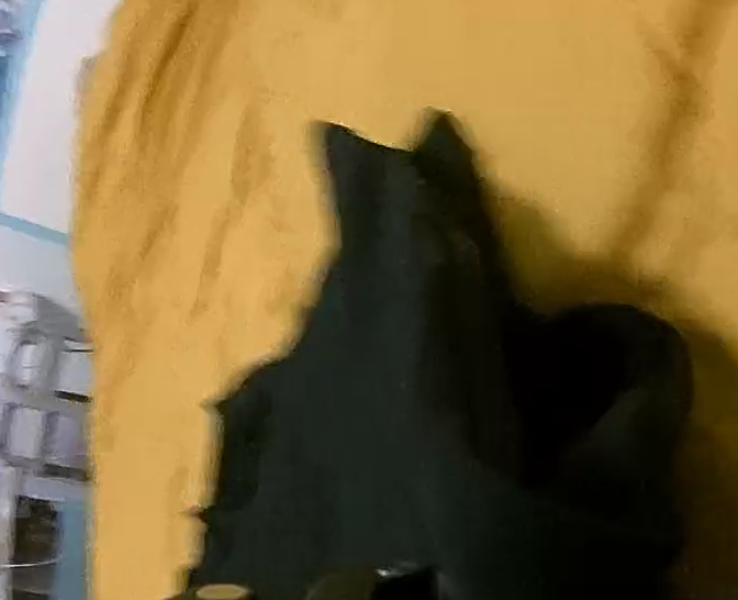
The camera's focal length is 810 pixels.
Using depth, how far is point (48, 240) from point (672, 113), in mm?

1913 mm.

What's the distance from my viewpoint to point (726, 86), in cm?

17.7 cm.

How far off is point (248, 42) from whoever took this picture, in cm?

101.2 cm.

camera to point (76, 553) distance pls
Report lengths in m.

1.909 m.

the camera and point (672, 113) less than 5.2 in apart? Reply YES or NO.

NO.

